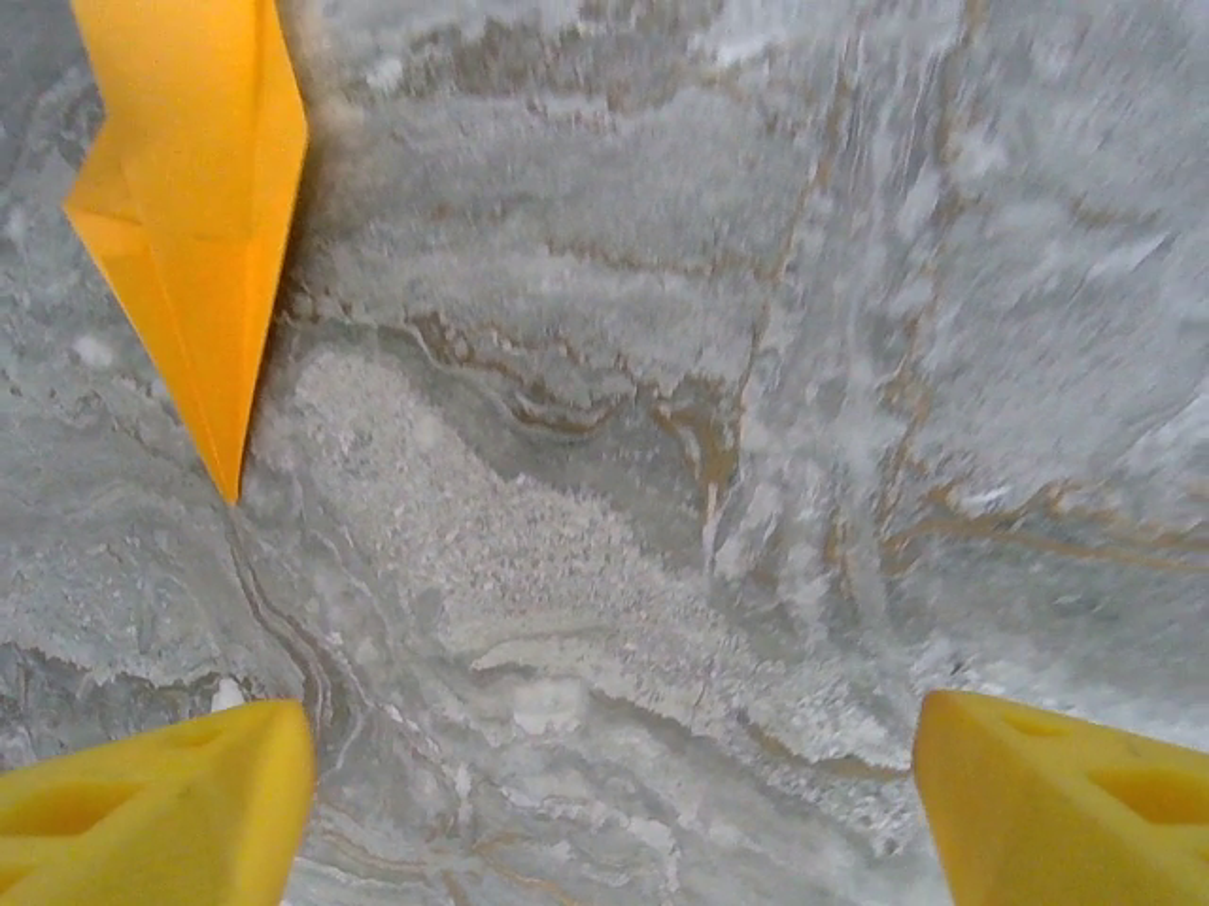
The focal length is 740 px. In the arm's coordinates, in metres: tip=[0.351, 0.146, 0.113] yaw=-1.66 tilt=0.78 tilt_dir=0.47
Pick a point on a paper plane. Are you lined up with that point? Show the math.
Paper plane: pixel (178, 206)
Going straight down, the gripper lands at: (798, 666)
Gap right in the image ≈ -0.197 m
Gap up in the image ≈ 0.155 m
Image right, in the arm's axes = (cos(yaw), sin(yaw)) = (cos(-1.66), sin(-1.66)) = (-0.089, -0.996)
Image up, in the arm's axes = (-sin(yaw), cos(yaw)) = (0.996, -0.089)
Move = gap right * image right + gap up * image up = -0.197 * (-0.089, -0.996) + 0.155 * (0.996, -0.089) = (0.172, 0.182) m
Target = tip + move = (0.351, 0.146) + (0.172, 0.182) = (0.523, 0.328) m
Length of the move = sqrt(0.172^2 + 0.182^2) = 0.250 m
Lined up (within 0.02 m)? 0.250 >= 0.02, so no
